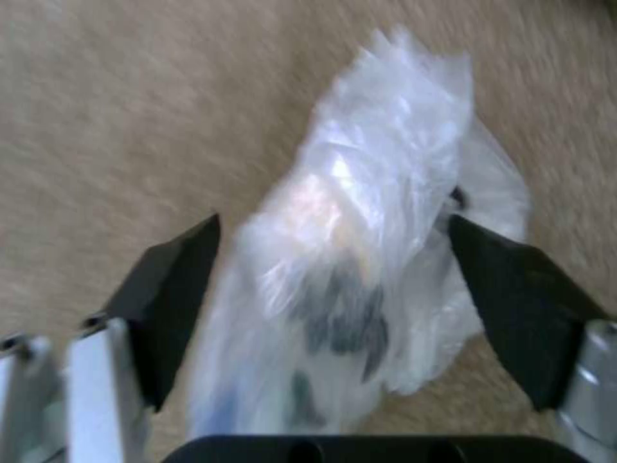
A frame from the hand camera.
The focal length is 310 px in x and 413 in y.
the point at <590, 278> camera distance = 141 mm.
the point at <537, 200> observed depth = 147 mm.
straight-line distance the point at <590, 278> to the point at <537, 200> = 34 mm.
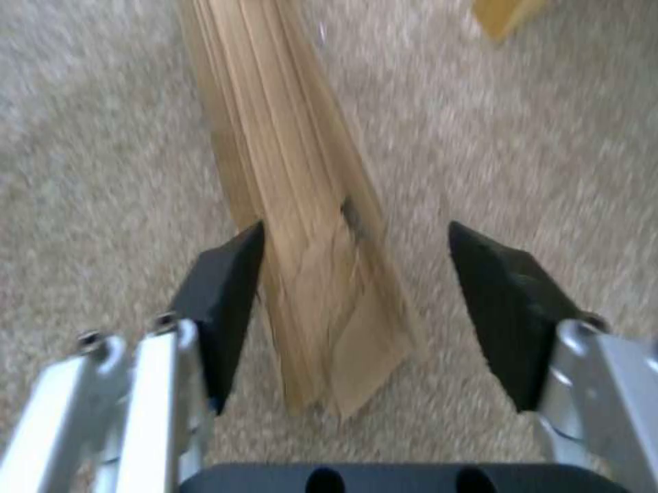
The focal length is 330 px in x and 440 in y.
the point at <458, 196> camera distance = 186 mm.
the point at <90, 266> observed depth = 158 mm.
straight-line distance the point at <175, 280> to the point at <458, 196> = 154 mm.
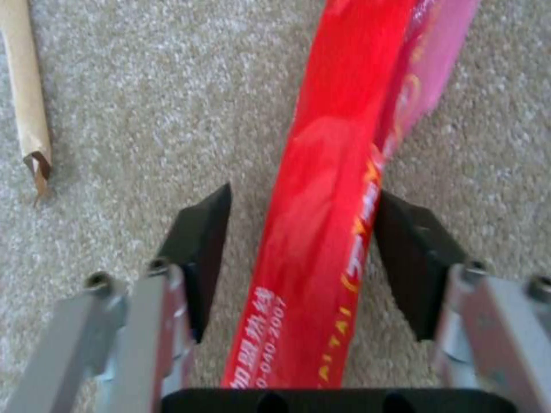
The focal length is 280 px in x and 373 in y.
the point at <325, 333> camera distance = 116 mm.
the red wrapper seen at <327, 229> observed depth = 120 mm.
straight-line distance the point at <303, 27> to the red wrapper seen at <327, 229> = 110 mm.
